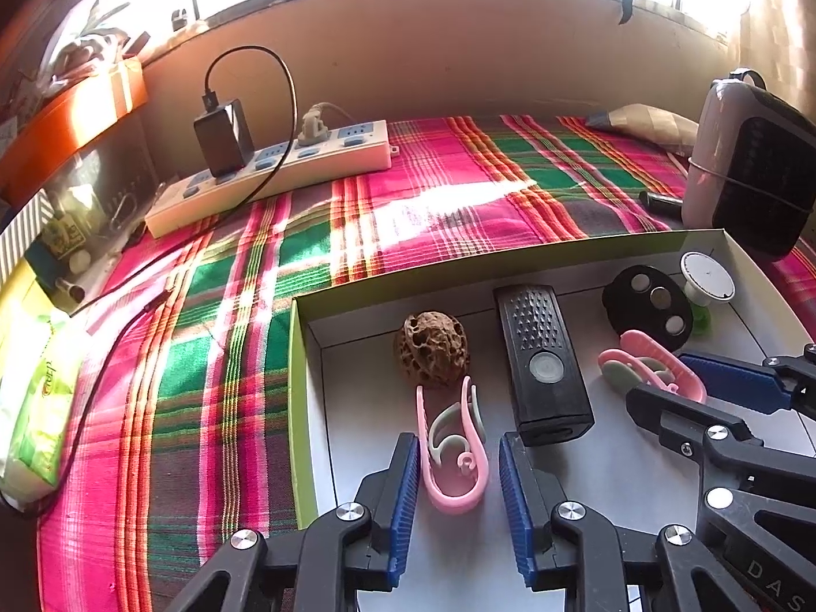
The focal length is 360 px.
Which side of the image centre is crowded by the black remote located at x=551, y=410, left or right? right
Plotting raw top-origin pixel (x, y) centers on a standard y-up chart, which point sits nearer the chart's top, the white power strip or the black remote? the black remote
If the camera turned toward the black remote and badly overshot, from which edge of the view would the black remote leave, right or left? left
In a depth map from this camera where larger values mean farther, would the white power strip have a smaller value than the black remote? no
